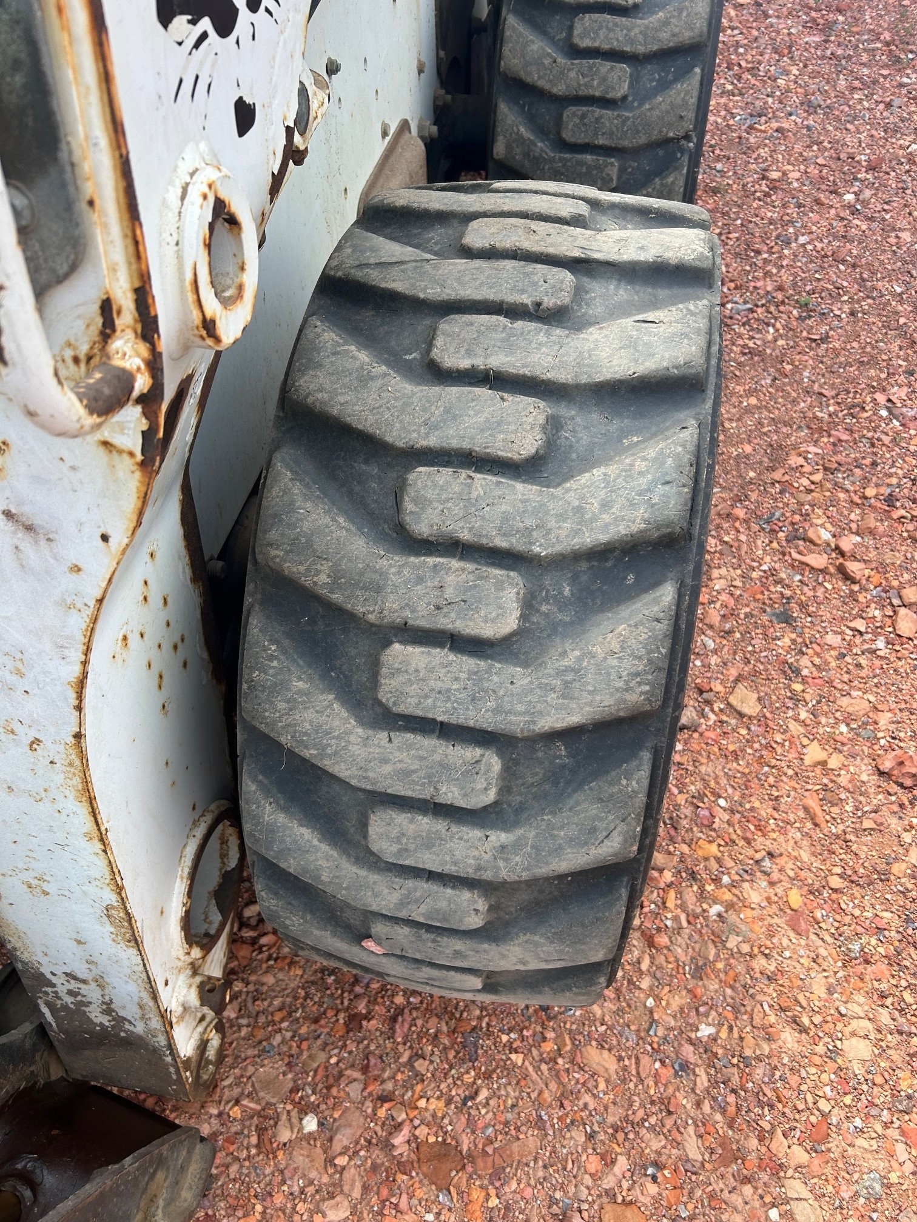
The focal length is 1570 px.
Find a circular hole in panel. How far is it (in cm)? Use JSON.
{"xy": [214, 885], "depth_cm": 107.8}
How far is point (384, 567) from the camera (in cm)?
90.7
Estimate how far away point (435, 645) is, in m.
0.91
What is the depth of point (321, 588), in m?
0.92
